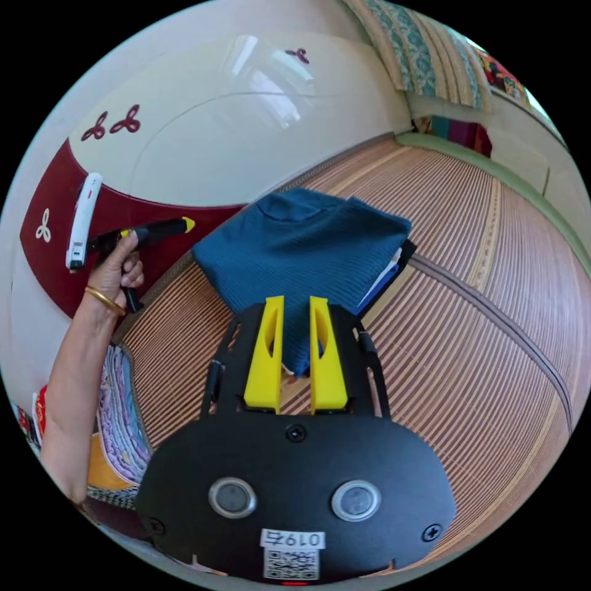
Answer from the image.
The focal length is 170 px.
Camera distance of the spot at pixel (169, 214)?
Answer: About 0.272 m.
